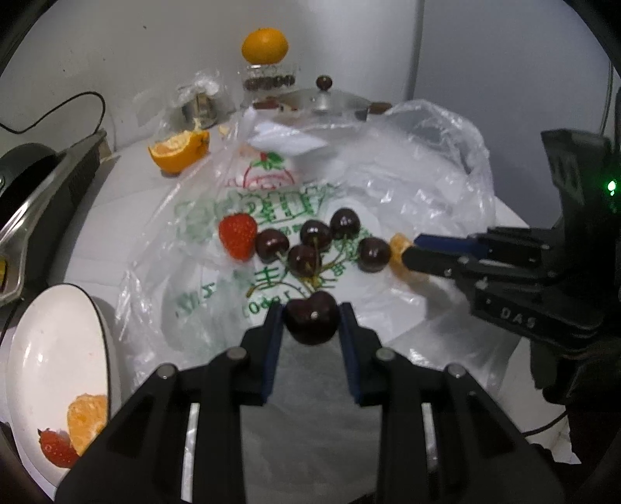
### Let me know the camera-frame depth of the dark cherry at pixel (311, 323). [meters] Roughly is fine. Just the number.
0.11

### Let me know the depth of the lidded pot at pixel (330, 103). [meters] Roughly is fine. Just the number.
0.33

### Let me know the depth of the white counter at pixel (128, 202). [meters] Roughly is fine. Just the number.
0.26

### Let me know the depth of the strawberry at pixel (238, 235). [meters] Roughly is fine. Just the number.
0.18

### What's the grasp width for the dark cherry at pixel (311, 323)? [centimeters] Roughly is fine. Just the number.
3

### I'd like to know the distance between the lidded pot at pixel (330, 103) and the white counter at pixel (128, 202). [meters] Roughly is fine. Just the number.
0.34

